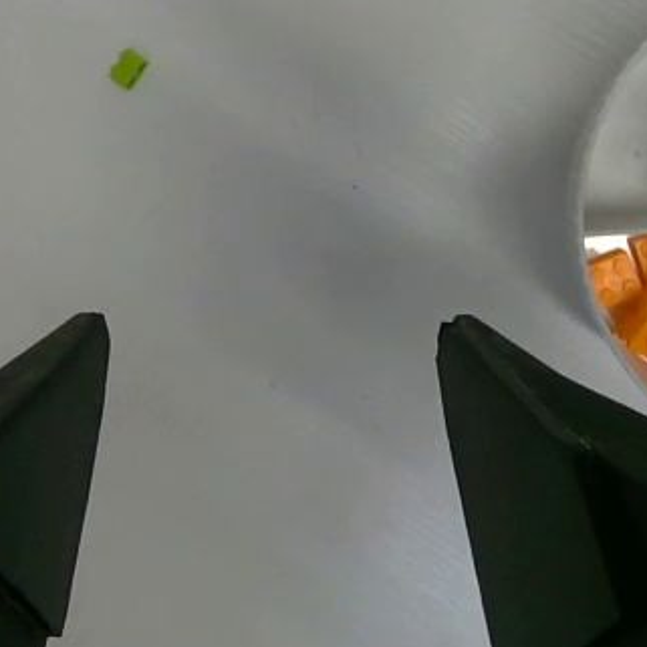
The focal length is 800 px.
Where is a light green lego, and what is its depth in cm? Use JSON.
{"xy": [132, 63], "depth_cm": 35.5}
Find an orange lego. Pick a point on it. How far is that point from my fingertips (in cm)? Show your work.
Where the fingertips would meet: pixel (272, 334), depth ~ 14.9 cm
Orange lego: pixel (615, 279), depth ~ 26.7 cm
Forward = object depth - fingertip depth = 26.7 - 14.9 = 11.8 cm
Right of the fingertips ~ 11.4 cm
Down from the fingertips ~ -0.1 cm
Distance = sqrt(forward**2 + right**2 + down**2) = sqrt(11.8**2 + 11.4**2 + (-0.1)**2) = 16.4 cm
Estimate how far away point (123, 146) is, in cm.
36.1
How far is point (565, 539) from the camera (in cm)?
8.5
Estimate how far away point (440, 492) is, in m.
0.332
